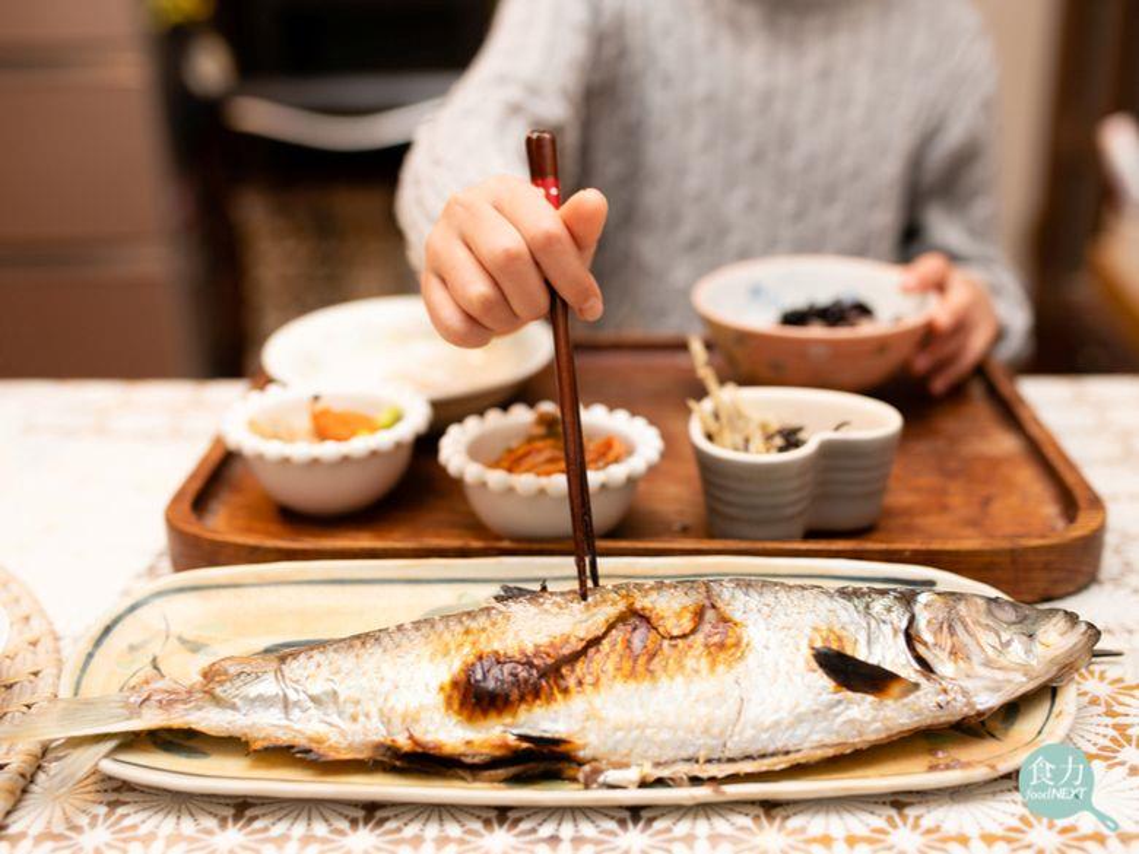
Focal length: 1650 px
If you measured the wooden serving tray with a tape, what would you get along its longest side? Round it.
Maybe 38cm.
i need the depth for the white shallow plate at column 449, row 586
Round it.
It's 61cm away.
What size is the white scalloped bowl at column 545, row 491 along its longest edge? Round it.
I'd guess 8cm.
Please tell me the depth of the white scalloped bowl at column 545, row 491 as seen from the camera. Round it.
63cm or so.
How long is the white shallow plate at column 449, row 586 in actual size? Round it.
It's 35cm long.
